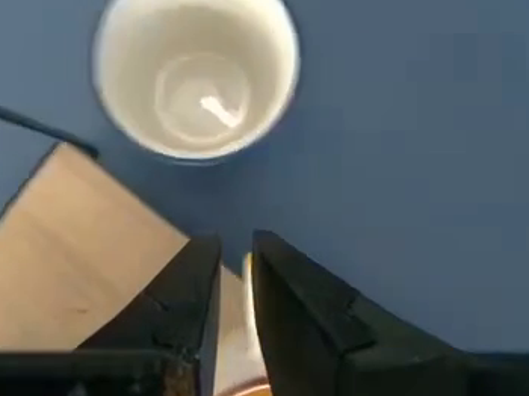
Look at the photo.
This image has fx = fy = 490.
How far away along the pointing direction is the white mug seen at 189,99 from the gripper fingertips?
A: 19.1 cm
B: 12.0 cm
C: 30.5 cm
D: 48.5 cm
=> A: 19.1 cm
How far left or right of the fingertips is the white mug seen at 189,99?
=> Left 1.2 cm.
